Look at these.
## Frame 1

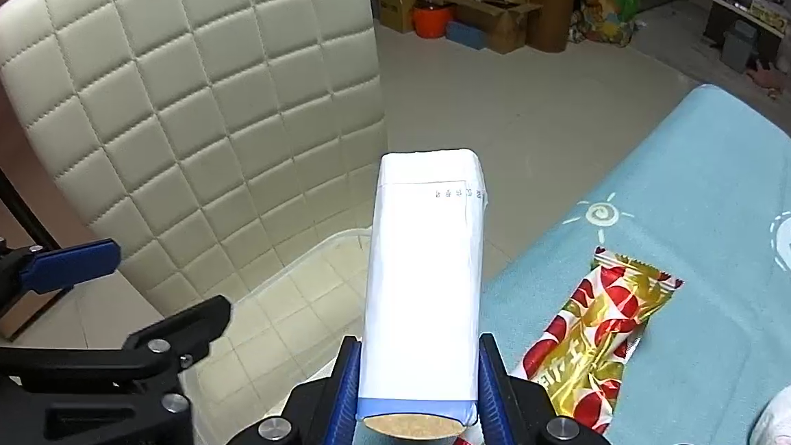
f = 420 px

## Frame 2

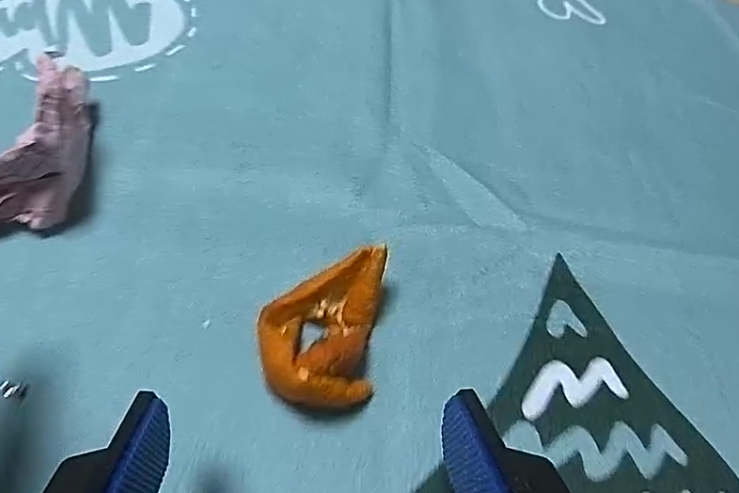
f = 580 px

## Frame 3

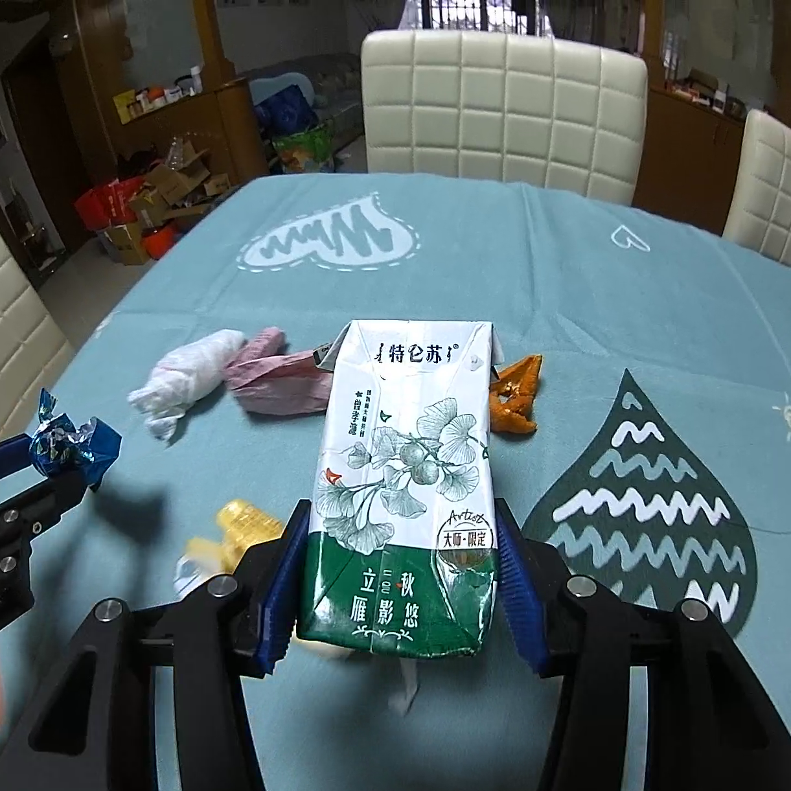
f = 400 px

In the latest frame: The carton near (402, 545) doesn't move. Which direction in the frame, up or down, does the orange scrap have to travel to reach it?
down
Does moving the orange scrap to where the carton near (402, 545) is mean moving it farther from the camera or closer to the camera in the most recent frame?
closer
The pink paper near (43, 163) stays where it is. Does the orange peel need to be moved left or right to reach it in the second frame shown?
left
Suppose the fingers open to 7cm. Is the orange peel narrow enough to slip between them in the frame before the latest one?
yep
